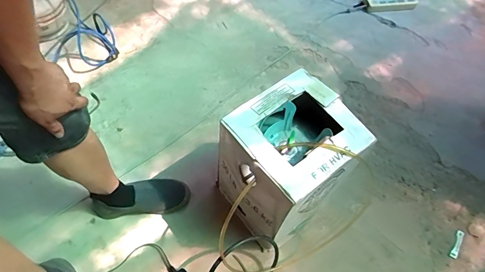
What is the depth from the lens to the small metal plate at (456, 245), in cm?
103.7
